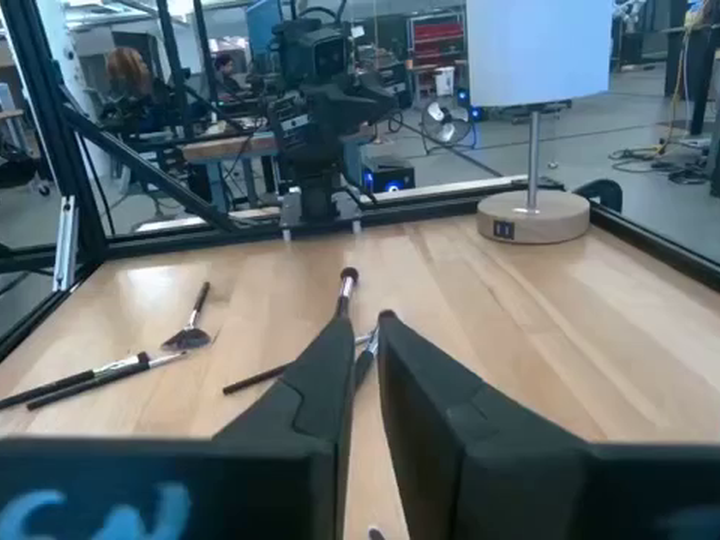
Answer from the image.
Which is farther away in this picture, the surface at <590, 351> or the surface at <116, 326>?
Options: the surface at <590, 351> | the surface at <116, 326>
=> the surface at <116, 326>
Estimate depth: the surface at <384, 482>.
Options: 0.17 m | 0.26 m
=> 0.26 m
When you look at this photo, can you tell me which of the two, the surface at <176, 401> or the surface at <579, 81>, is positioned farther away from the camera that took it?
Options: the surface at <579, 81> | the surface at <176, 401>
=> the surface at <579, 81>
Which one is deeper in the image, the surface at <75, 192> or the surface at <507, 413>?
Options: the surface at <507, 413> | the surface at <75, 192>
=> the surface at <75, 192>
Now find how far the surface at <384, 482> is from the surface at <176, 401>.
Options: 0.16 m | 0.08 m | 0.05 m | 0.11 m
=> 0.16 m
